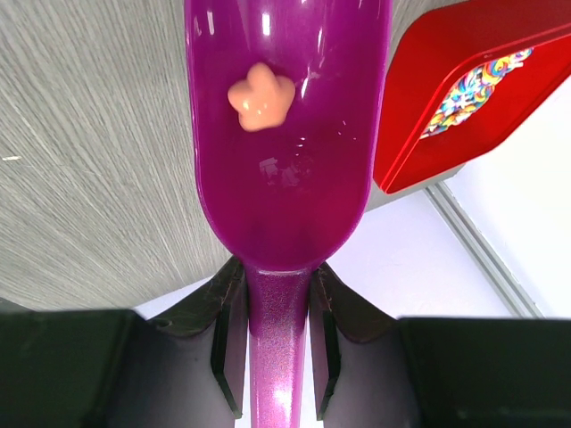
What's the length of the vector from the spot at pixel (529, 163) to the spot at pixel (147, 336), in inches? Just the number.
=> 25.4
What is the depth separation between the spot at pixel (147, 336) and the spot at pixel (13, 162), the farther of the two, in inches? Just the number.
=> 6.5
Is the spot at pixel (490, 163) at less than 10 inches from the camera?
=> No.
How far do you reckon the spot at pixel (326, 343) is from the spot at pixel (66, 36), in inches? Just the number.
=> 7.1
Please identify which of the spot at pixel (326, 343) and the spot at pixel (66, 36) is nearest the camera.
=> spot at pixel (326, 343)
